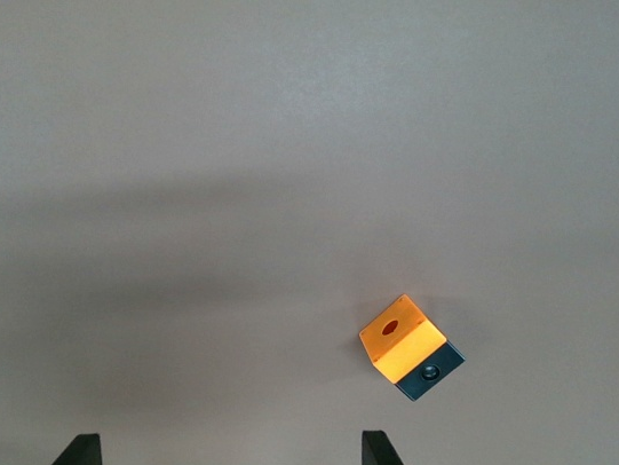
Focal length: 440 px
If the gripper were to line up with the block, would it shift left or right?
Right.
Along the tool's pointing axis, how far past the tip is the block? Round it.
27 centimeters.
